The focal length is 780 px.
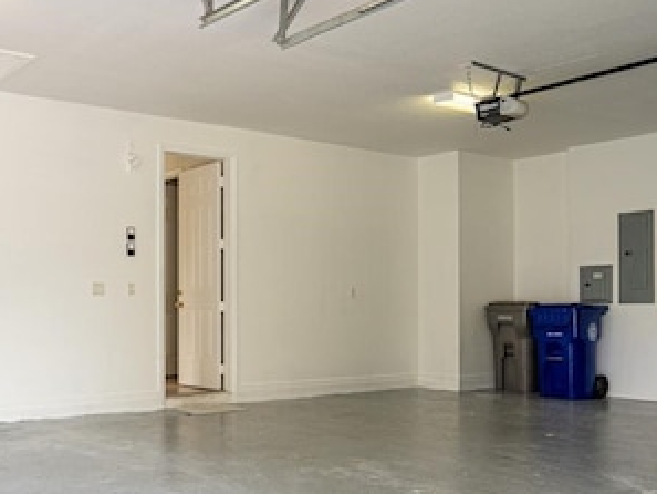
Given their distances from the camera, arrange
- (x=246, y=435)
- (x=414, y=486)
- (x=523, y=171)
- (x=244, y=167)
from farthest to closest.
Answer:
1. (x=523, y=171)
2. (x=244, y=167)
3. (x=246, y=435)
4. (x=414, y=486)

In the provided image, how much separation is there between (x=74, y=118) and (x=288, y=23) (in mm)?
2982

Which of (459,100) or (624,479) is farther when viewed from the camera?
(459,100)

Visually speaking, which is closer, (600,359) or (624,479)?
(624,479)

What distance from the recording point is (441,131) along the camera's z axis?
8.36m

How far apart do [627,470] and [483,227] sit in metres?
4.92

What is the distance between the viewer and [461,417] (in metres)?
7.09

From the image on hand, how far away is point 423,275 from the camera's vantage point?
31.8 ft

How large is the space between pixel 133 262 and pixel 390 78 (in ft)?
9.30

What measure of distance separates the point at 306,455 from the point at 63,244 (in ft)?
9.70

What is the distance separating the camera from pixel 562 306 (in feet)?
28.6

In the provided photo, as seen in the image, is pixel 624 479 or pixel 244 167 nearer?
pixel 624 479

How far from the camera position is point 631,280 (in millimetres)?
8767

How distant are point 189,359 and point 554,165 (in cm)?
487

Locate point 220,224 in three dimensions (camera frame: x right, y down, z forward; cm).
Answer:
(-113, -22, 796)

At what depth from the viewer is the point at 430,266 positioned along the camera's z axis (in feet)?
31.6

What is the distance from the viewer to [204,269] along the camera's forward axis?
8220 mm

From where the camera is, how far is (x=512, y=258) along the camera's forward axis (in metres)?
10.0

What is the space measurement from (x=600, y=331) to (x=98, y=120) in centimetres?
582

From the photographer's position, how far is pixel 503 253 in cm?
991

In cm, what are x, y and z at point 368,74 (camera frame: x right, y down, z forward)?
(28, -132, 613)

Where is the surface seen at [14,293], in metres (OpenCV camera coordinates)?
(-2.67, 0.39, 6.29)

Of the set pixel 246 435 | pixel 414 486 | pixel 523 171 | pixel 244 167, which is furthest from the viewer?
pixel 523 171
